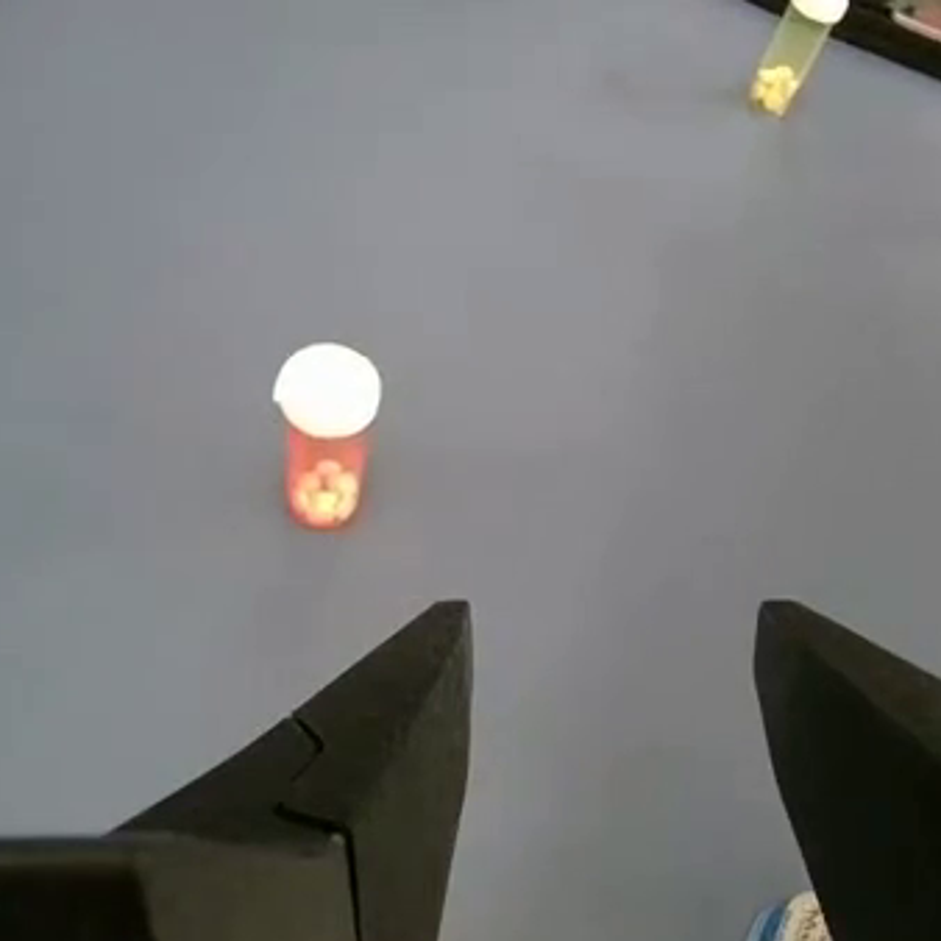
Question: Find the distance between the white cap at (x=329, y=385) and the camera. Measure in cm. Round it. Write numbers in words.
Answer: twenty-four centimetres

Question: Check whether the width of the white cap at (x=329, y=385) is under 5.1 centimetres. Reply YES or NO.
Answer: YES

